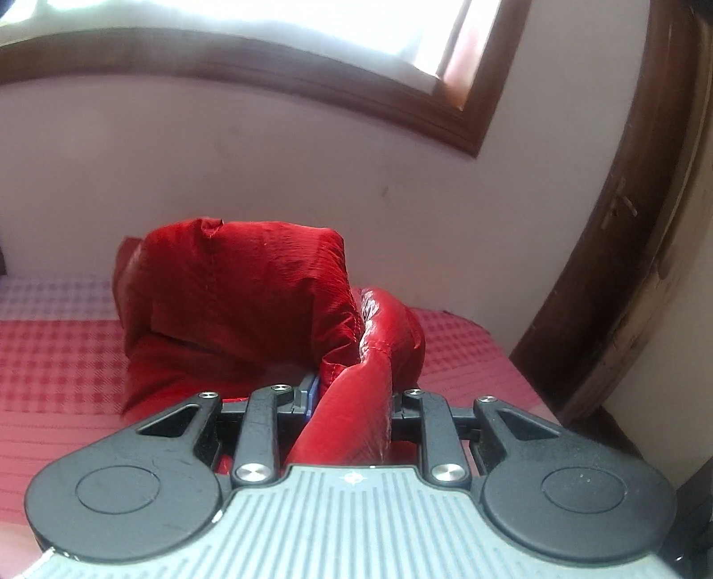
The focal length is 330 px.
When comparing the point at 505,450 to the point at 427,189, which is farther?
the point at 427,189

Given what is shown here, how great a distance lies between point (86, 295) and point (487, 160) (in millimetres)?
724

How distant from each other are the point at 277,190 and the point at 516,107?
1.519 ft

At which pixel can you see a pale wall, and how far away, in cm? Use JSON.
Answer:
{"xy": [267, 169], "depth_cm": 44.4}

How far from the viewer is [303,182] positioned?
0.471 meters

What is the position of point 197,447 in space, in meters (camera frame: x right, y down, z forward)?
(-0.037, 0.036, 0.068)

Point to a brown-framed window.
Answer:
[401, 103]

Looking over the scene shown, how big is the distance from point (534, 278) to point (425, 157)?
47.2cm

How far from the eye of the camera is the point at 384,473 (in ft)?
0.202

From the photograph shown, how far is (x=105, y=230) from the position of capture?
0.398 m

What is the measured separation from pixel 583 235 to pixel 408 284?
576 mm

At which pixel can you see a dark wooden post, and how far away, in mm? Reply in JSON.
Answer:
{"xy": [624, 249], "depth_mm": 860}

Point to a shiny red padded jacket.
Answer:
(240, 303)

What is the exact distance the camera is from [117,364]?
1.158 feet

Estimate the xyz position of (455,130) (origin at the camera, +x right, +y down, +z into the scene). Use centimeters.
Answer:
(17.1, -27.9, 49.0)

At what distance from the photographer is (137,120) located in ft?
1.118

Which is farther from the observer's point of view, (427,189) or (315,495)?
(427,189)

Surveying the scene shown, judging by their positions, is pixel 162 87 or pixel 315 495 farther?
pixel 162 87

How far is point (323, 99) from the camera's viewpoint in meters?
0.413

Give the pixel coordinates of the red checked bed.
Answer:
[53, 356]

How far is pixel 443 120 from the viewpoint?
476 mm

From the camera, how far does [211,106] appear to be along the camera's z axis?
37.1 cm
